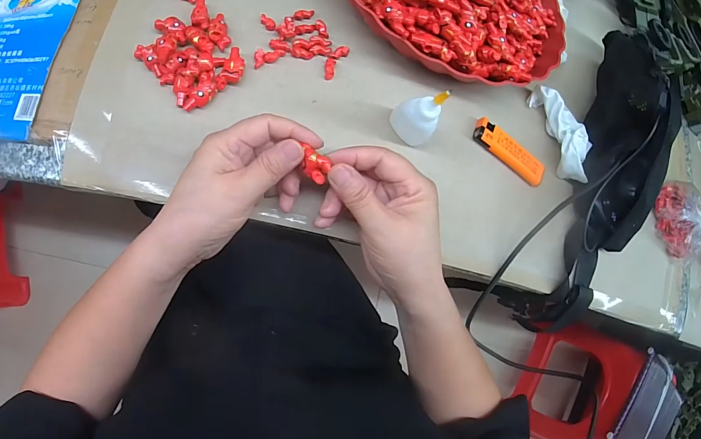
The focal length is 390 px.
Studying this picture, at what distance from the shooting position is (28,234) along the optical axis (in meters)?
0.862

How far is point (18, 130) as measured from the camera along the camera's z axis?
0.812 ft

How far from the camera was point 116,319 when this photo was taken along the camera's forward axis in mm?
233

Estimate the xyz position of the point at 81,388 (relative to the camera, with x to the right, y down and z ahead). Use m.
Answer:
(-0.198, 0.120, 0.221)

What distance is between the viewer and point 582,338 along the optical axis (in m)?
0.978

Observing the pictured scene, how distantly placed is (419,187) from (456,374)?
156 millimetres

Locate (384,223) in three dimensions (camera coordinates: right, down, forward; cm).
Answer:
(2.2, 0.2, 25.3)

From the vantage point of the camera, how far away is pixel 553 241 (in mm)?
352

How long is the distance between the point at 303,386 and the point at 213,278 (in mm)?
225

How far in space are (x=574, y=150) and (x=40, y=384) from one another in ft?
1.650

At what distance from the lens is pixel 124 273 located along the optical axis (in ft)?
0.768

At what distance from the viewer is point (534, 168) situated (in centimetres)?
34.4

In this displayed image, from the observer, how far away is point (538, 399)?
3.439 feet

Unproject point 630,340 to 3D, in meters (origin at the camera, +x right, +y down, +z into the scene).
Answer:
(0.879, 0.304, 0.934)

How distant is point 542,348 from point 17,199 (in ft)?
5.250

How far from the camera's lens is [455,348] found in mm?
298
